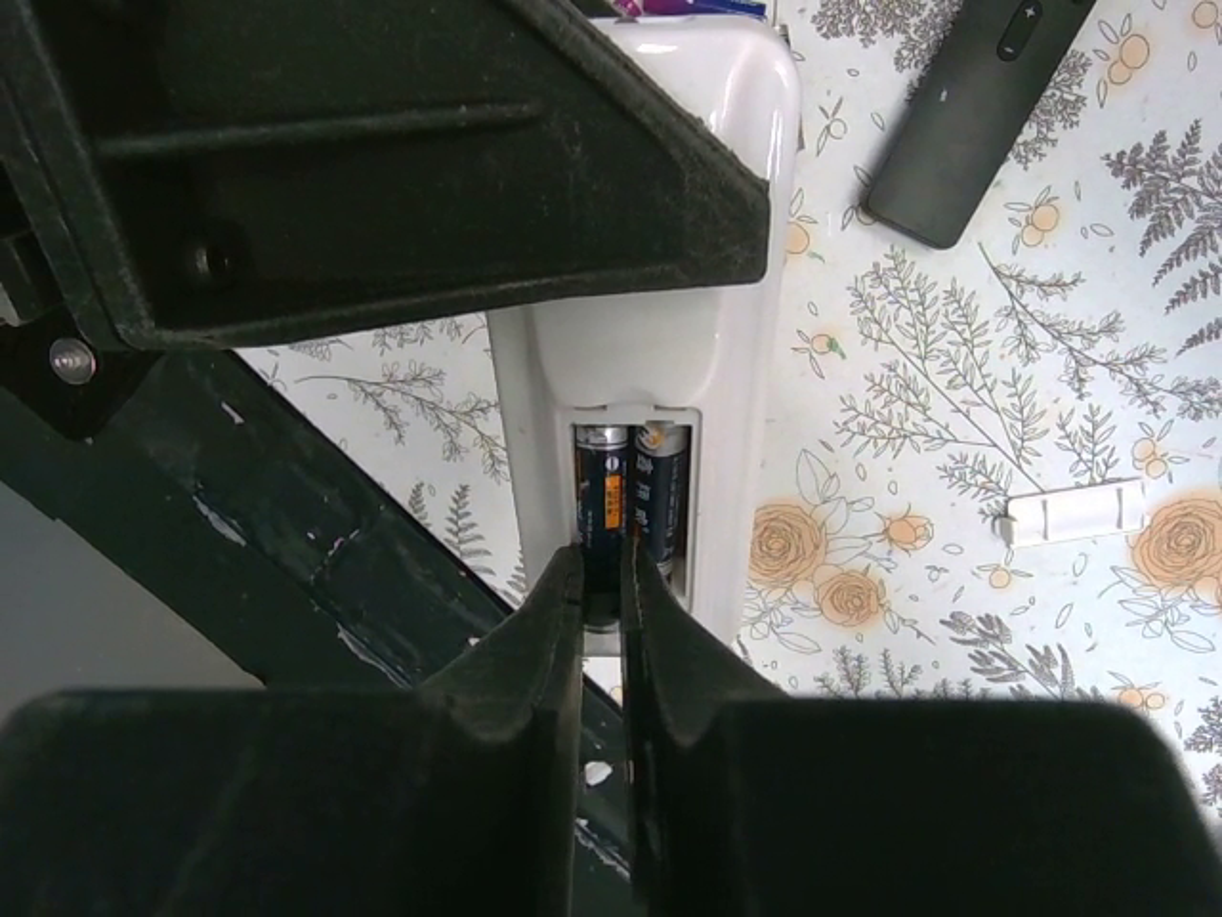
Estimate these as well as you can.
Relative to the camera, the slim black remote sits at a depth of 25.9 centimeters.
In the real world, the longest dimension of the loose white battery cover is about 5.6 centimeters.
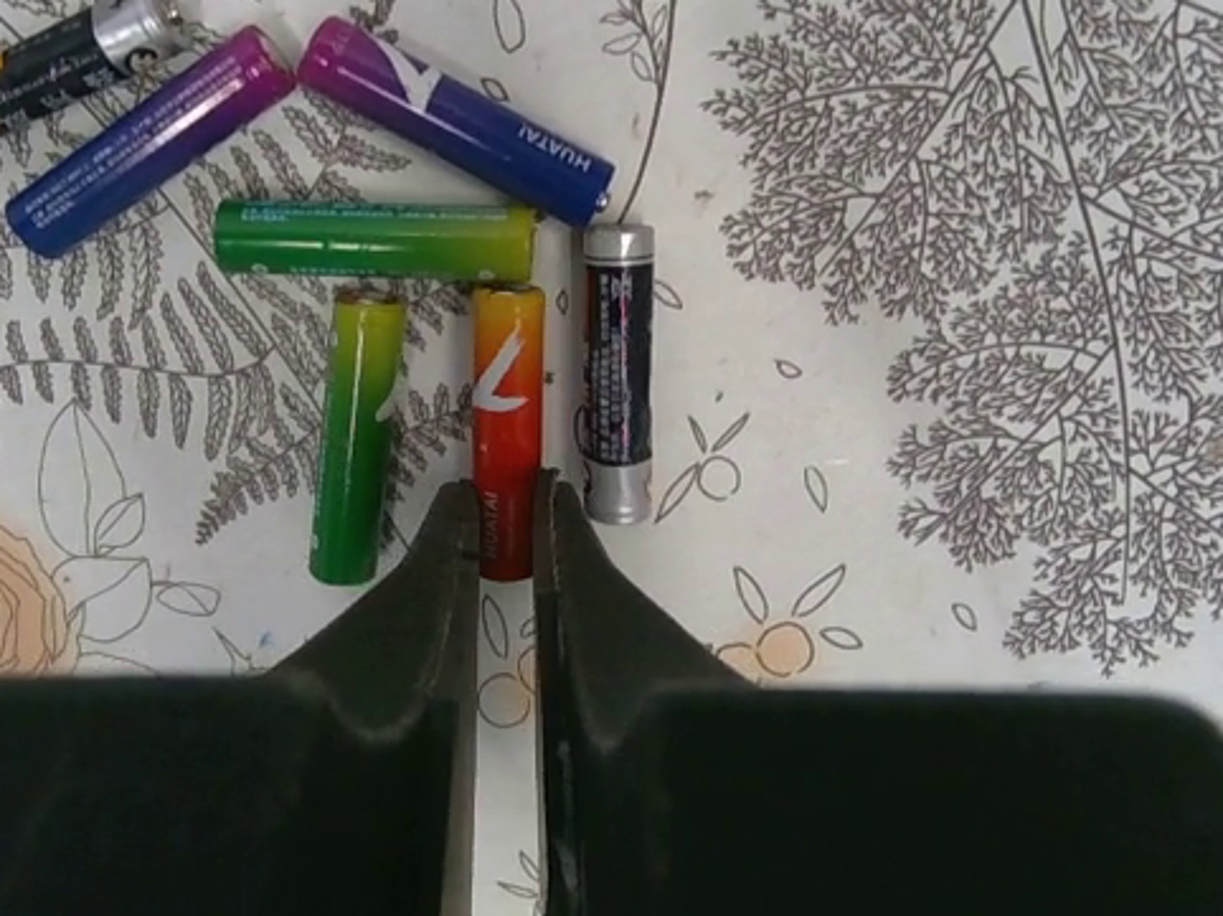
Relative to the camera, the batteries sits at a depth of 13.5 centimeters.
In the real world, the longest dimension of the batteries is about 4.3 centimeters.
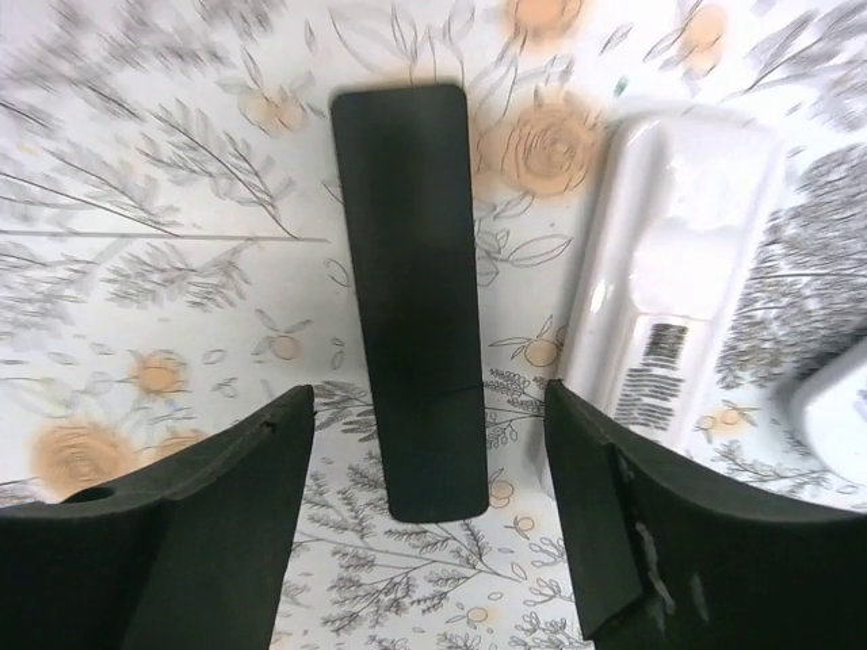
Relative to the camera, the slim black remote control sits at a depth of 17.3 centimeters.
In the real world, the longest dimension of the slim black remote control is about 15.4 centimeters.
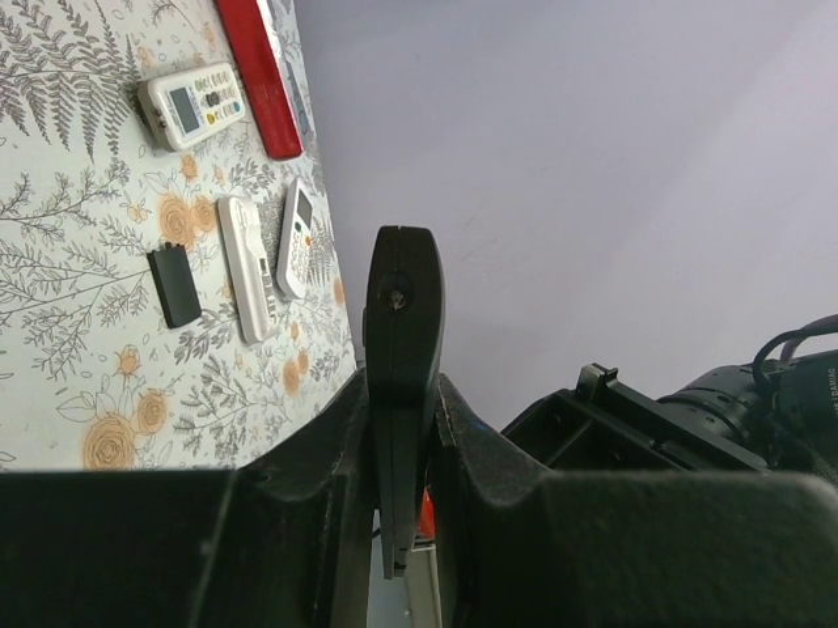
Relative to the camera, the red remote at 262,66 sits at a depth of 50.1 centimeters.
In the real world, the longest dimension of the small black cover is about 6.0 centimeters.
